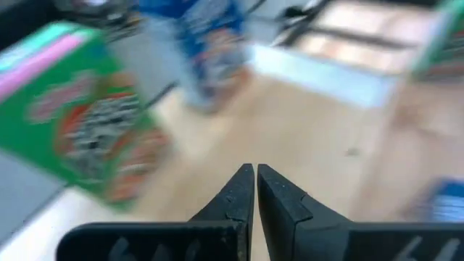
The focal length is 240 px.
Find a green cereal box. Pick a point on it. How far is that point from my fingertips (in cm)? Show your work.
Where the fingertips would meet: at (255, 173), depth ≈ 11.0 cm
Green cereal box: at (80, 129), depth ≈ 13.4 cm
Forward = object depth − fingertip depth = 13.4 − 11.0 = 2.4 cm
Right of the fingertips ≈ -9.8 cm
Down from the fingertips ≈ -2.1 cm
Distance = √(forward² + right² + down²) = √(2.4² + (-9.8)² + (-2.1)²) = 10.3 cm
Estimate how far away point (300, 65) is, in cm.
25.3
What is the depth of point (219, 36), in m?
0.196
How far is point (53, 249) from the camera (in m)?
0.183
